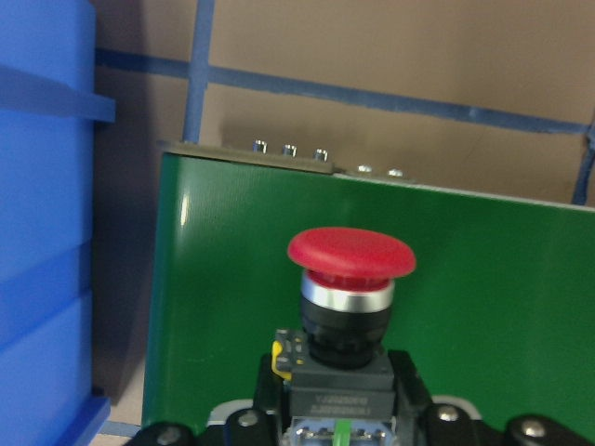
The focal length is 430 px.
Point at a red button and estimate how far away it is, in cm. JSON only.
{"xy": [350, 257], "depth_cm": 12.1}
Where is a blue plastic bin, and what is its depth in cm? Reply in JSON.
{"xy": [50, 106], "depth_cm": 18.6}
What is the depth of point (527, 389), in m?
0.213
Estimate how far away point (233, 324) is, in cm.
20.3
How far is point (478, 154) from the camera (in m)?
0.264
